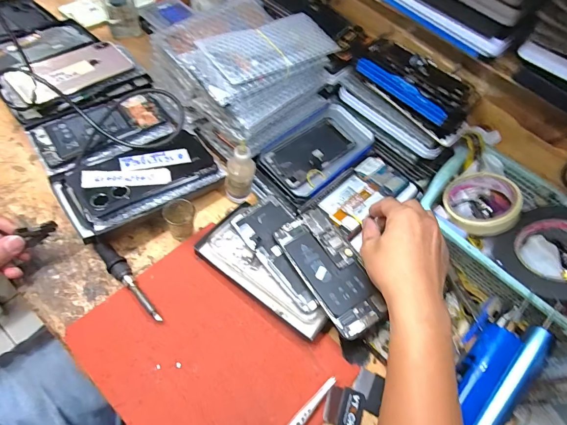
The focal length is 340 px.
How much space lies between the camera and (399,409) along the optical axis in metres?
0.269

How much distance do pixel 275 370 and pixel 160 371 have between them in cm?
11.9

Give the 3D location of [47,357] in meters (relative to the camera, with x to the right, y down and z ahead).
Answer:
(-0.295, 0.181, 0.424)

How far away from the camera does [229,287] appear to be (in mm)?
409

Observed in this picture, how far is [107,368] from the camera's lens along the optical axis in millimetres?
339

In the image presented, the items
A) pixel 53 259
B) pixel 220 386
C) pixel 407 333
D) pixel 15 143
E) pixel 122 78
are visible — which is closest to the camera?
pixel 407 333

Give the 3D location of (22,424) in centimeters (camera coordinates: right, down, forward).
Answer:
(-29.8, 24.2, 38.7)

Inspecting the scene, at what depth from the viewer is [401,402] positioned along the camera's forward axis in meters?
0.271

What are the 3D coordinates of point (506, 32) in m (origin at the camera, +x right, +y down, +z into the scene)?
(0.235, -0.190, 0.358)

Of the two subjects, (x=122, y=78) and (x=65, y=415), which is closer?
(x=65, y=415)

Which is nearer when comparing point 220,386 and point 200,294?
point 220,386

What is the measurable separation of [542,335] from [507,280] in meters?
0.064

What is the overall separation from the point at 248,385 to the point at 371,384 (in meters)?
0.137

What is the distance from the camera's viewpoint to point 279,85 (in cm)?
43.3

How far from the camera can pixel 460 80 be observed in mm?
477

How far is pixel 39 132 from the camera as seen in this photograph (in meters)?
0.443

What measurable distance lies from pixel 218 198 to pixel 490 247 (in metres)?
0.370

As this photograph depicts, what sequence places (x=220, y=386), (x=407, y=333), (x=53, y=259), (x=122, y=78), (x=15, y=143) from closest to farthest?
(x=407, y=333)
(x=220, y=386)
(x=53, y=259)
(x=15, y=143)
(x=122, y=78)

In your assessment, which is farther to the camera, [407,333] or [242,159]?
[242,159]

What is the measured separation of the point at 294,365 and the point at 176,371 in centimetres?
12.5

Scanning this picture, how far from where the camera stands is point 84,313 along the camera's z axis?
0.367 m

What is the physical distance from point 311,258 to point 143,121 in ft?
0.986

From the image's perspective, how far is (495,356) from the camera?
35.6cm
